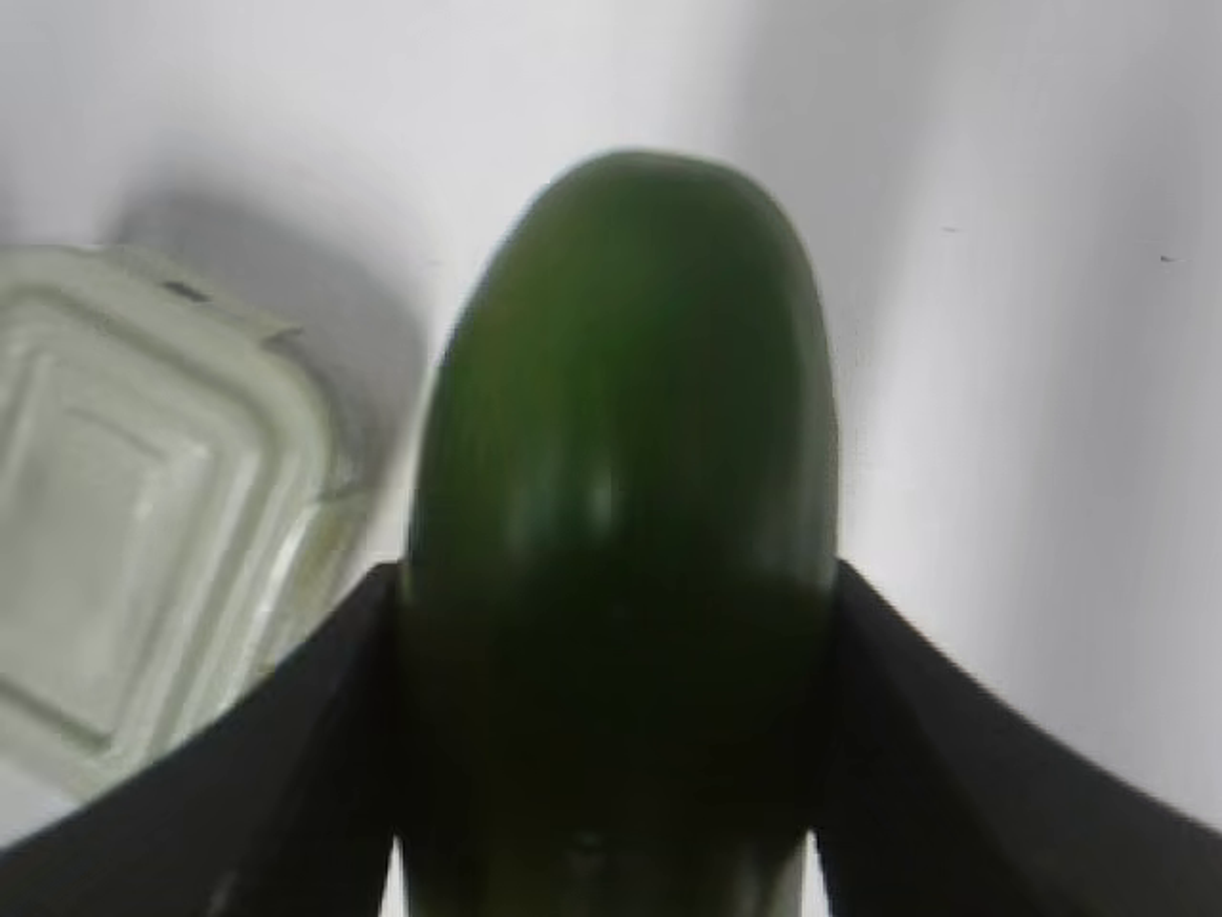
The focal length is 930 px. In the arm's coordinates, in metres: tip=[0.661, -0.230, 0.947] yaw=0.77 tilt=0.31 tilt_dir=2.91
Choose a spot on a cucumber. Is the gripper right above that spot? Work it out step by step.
Cucumber: at (619, 518)
Going straight down, the gripper lands at: (606, 620)
Offset right in the picture ≈ 0.007 m
Offset up in the picture ≈ 0.023 m
Picture right, in the arm's axes = (cos(yaw), sin(yaw)) = (cos(0.77), sin(0.77)) = (0.718, 0.696)
Picture up, in the arm's axes = (-sin(yaw), cos(yaw)) = (-0.696, 0.718)
Move = offset right × picture right + offset up × picture up = 0.007 × (0.718, 0.696) + 0.023 × (-0.696, 0.718) = (-0.011, 0.021) m
New position = tip + move = (0.661, -0.230) + (-0.011, 0.021) = (0.650, -0.209) m
Distance to move = √((-0.011)² + 0.021²) = 0.024 m
Lined up (within 0.02 m)? 0.024 ≥ 0.02, so no
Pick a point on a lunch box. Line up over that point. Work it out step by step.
Lunch box: at (144, 518)
Going straight down, the gripper lands at: (606, 620)
Offset right in the picture ≈ -0.130 m
Offset up in the picture ≈ -0.016 m (measured in the arm's xy plane; from this camera angle, the point appears above the landing spot)
Picture right, in the arm's axes = (cos(yaw), sin(yaw)) = (cos(0.77), sin(0.77)) = (0.718, 0.696)
Picture up, in the arm's axes = (-sin(yaw), cos(yaw)) = (-0.696, 0.718)
Move = offset right × picture right + offset up × picture up = -0.130 × (0.718, 0.696) + (-0.016) × (-0.696, 0.718) = (-0.082, -0.102) m
New position = tip + move = (0.661, -0.230) + (-0.082, -0.102) = (0.579, -0.332) m
Distance to move = √((-0.082)² + (-0.102)²) = 0.131 m
Lined up to begin with (within 0.02 m)? 0.131 ≥ 0.02, so no
